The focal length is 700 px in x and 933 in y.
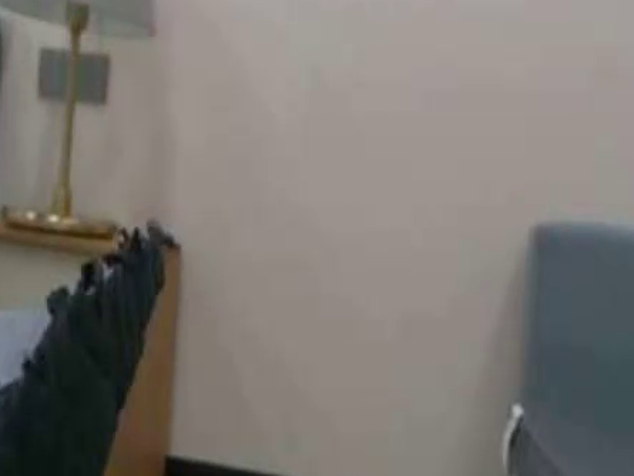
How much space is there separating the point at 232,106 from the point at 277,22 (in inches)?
7.31

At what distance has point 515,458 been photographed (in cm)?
118.7

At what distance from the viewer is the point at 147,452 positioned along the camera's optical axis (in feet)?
5.239

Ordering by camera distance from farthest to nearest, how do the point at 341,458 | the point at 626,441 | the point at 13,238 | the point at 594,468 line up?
1. the point at 341,458
2. the point at 13,238
3. the point at 626,441
4. the point at 594,468

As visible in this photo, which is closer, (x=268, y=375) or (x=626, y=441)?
(x=626, y=441)

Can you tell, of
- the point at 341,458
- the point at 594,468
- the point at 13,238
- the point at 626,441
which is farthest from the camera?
the point at 341,458

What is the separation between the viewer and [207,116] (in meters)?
1.738

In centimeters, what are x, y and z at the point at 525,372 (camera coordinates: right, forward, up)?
(45.5, 147.5, -22.0)

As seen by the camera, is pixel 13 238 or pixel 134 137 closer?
pixel 13 238

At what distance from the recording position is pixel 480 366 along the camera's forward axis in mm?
1611

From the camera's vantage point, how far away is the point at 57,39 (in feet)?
5.899

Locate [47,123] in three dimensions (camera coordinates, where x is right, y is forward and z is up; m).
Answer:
(-0.655, 1.800, 0.211)

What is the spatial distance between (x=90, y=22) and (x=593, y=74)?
1.129m

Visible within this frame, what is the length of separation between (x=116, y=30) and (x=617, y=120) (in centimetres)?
115.1

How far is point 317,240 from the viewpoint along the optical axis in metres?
1.684

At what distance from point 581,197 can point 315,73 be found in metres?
0.667

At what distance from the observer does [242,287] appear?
5.622 feet

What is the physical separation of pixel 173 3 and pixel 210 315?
0.578 metres

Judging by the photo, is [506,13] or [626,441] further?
[506,13]

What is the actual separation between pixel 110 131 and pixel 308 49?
1.689 feet

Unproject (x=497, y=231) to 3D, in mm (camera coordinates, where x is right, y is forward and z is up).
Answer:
(428, 1606, 12)

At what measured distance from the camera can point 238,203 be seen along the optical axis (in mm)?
1720

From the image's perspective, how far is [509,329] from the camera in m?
1.600
